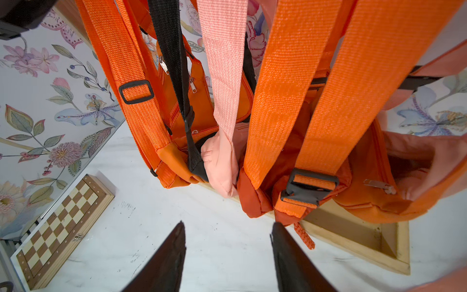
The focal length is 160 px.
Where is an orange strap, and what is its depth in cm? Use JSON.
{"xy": [300, 31], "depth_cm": 9.2}
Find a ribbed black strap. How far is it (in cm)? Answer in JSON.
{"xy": [164, 12], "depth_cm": 13.3}
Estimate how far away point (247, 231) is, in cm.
37.2
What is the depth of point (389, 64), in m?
0.091
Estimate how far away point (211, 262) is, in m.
0.361
